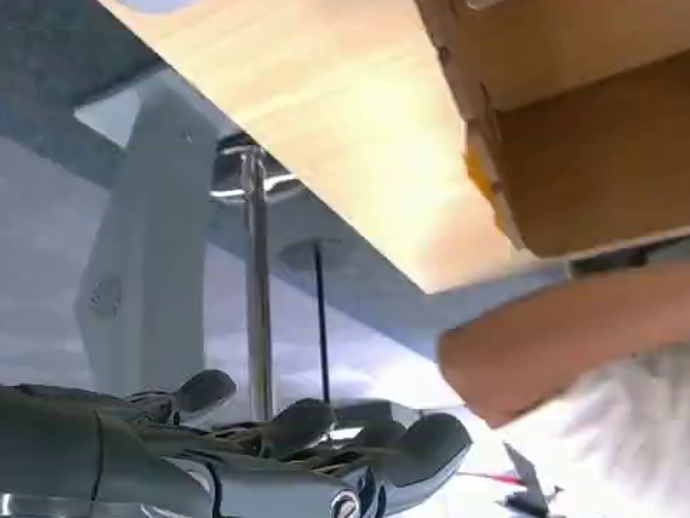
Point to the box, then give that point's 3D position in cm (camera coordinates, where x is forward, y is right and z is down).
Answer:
(666,155), at (21.6, 10.5, -3.4)

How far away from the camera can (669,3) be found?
213mm

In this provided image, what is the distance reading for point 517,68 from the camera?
0.759ft

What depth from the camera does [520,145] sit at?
0.238 m

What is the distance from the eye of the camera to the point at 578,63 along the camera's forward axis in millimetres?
230

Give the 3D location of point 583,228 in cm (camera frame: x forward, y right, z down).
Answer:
(21.9, 8.0, -1.0)

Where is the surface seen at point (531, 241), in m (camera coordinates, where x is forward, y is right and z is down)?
(0.226, 0.065, -0.006)

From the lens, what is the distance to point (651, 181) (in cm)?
21.5

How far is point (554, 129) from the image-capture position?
23.5cm

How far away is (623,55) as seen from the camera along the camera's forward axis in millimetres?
227

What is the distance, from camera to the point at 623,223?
21.5cm
